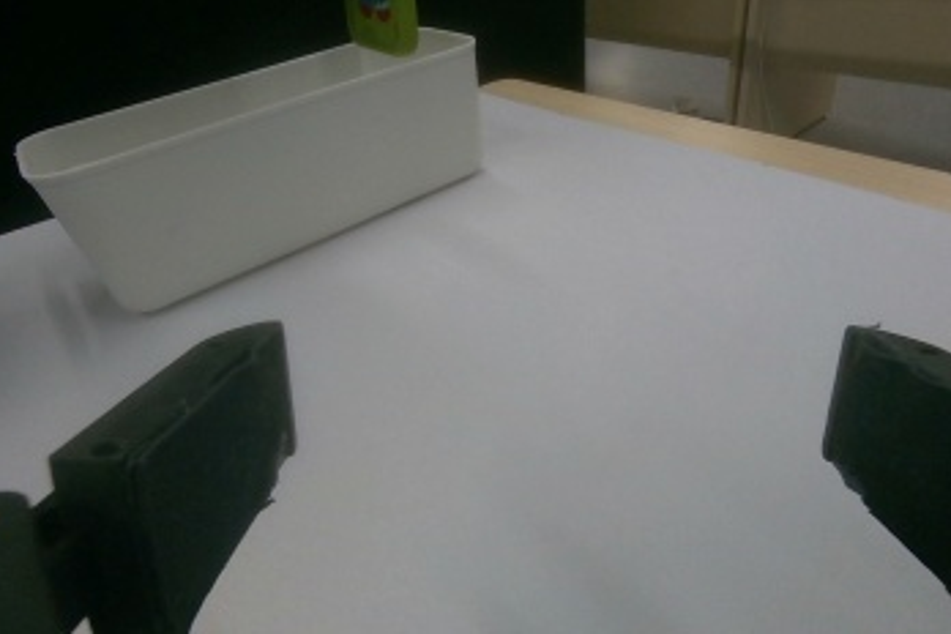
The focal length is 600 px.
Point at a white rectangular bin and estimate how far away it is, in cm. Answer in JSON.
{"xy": [189, 184], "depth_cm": 32.4}
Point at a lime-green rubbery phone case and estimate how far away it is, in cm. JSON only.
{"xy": [381, 17], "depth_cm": 39.5}
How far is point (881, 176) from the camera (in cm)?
41.5
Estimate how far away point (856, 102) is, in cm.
221.3
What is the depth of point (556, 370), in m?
0.273
